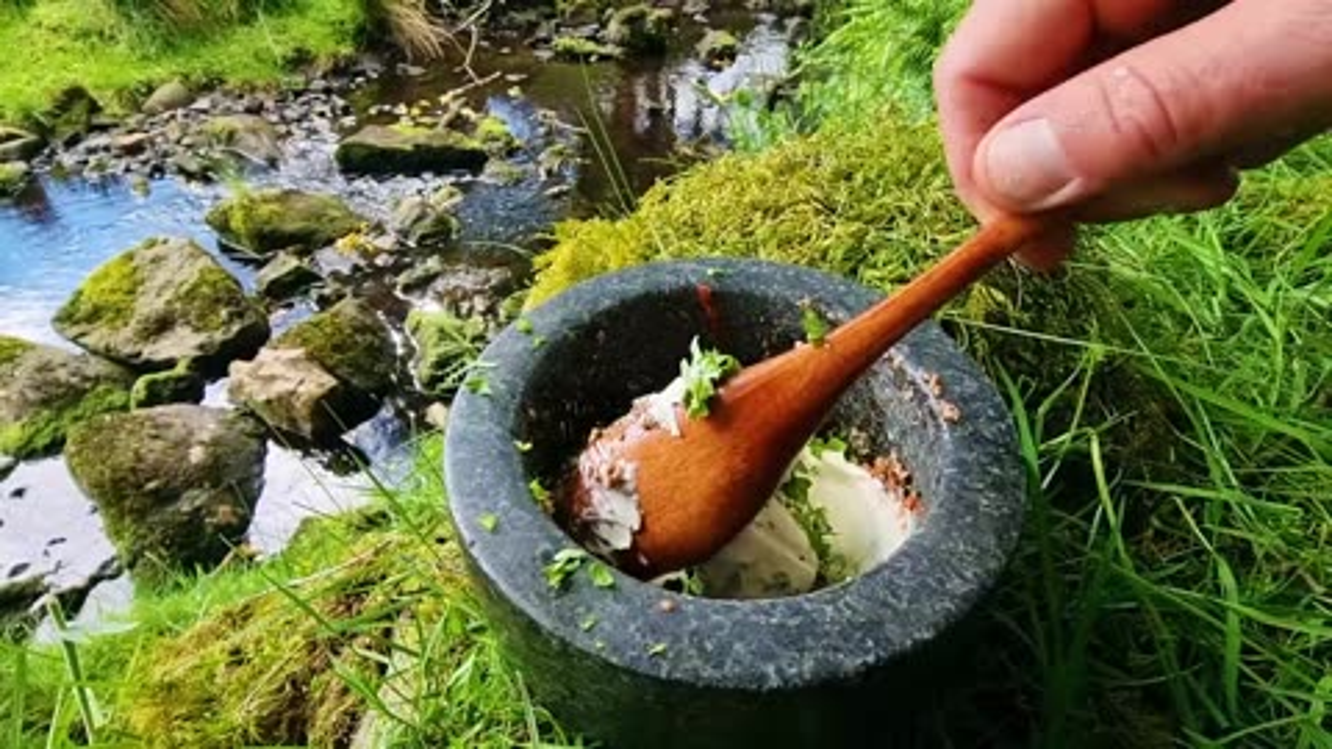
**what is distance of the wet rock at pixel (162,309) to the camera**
Roughly 3.58 m

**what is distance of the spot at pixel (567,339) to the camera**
Roughly 1.78 m

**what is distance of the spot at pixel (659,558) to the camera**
Roughly 1.69 m

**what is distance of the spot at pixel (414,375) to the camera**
Roughly 3.50 m

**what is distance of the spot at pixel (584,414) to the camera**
Roughly 1.81 m

